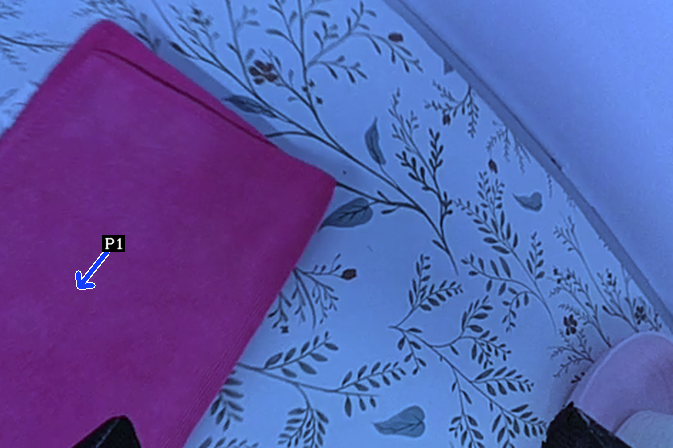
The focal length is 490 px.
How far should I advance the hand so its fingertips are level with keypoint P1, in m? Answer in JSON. {"result_m": 0.095}
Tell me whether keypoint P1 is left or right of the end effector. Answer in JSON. {"result": "left"}
